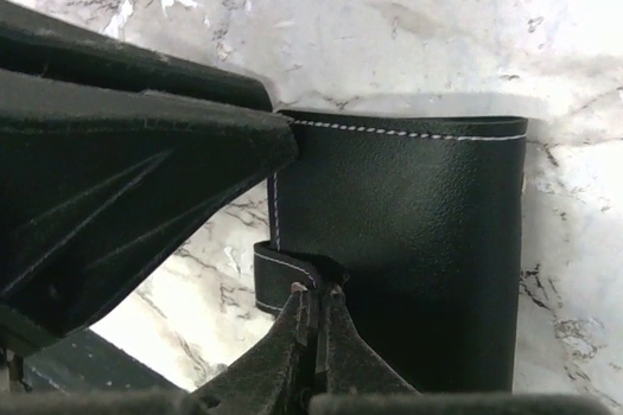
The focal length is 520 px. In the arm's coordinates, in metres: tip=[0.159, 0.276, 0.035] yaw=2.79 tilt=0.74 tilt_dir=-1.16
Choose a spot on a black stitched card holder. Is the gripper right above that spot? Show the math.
Black stitched card holder: pixel (415, 248)
Going straight down, the gripper lands at: (361, 275)
Gap right in the image ≈ 0.025 m
Gap up in the image ≈ 0.020 m
Image right, in the arm's axes = (cos(yaw), sin(yaw)) = (cos(2.79), sin(2.79)) = (-0.939, 0.344)
Image up, in the arm's axes = (-sin(yaw), cos(yaw)) = (-0.344, -0.939)
Move = gap right × image right + gap up × image up = 0.025 × (-0.939, 0.344) + 0.020 × (-0.344, -0.939) = (-0.030, -0.010) m
New position = tip + move = (0.159, 0.276) + (-0.030, -0.010) = (0.129, 0.266) m
Length of the move = √((-0.030)² + (-0.010)²) = 0.032 m
Lined up (within 0.02 m)? 0.032 ≥ 0.02, so no
